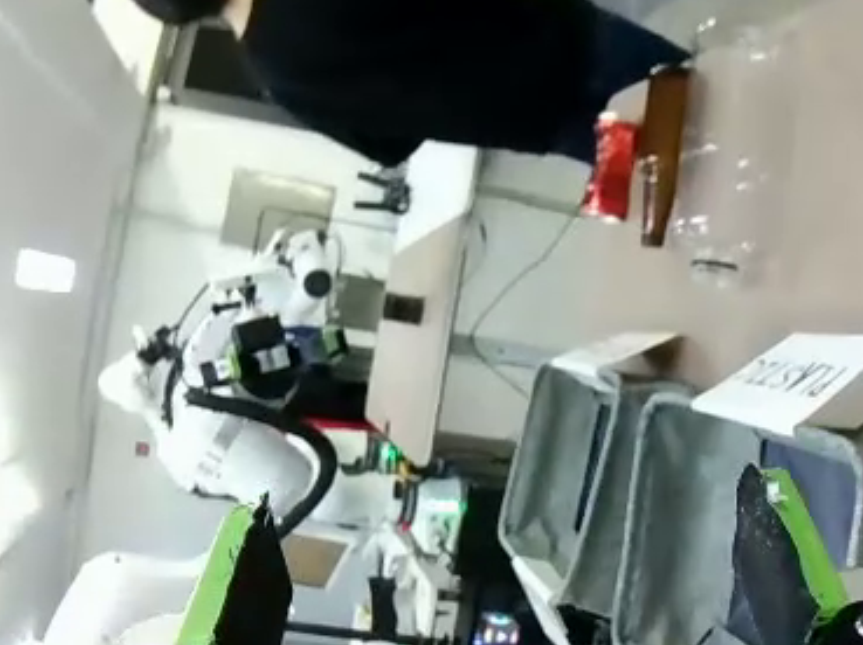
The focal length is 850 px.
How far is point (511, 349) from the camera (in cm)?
231.1
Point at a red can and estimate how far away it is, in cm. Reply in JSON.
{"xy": [613, 167], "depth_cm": 102.3}
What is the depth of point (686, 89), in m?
0.867
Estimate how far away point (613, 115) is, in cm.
103.1
